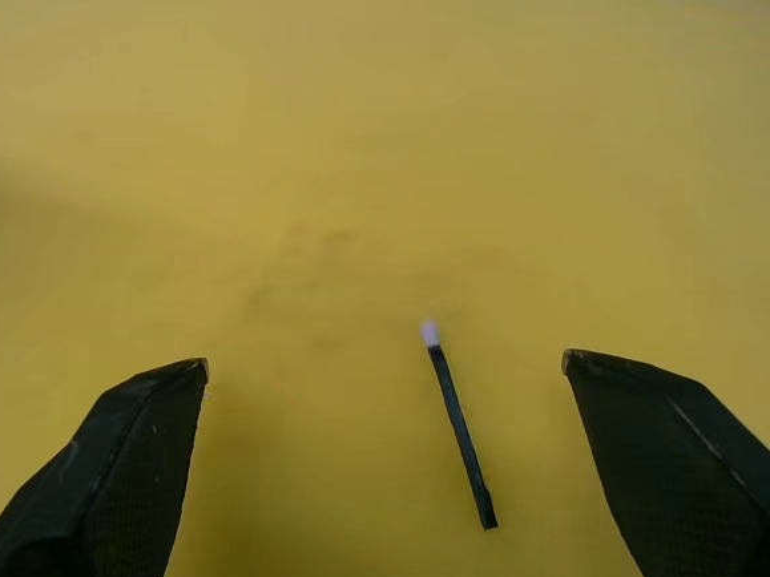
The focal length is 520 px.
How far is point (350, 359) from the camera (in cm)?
12.5
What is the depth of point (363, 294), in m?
0.14
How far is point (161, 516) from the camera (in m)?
0.08
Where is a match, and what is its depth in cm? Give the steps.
Pixel: (460, 426)
Endpoints: (426, 321), (492, 527)
Apparent span = √((492 − 426)² + (527 − 321)²) = 216 px
True span ≈ 5.0 cm
Depth = focal length × true span / apparent span = 520 × 5.0 / 216 = 12.0 cm
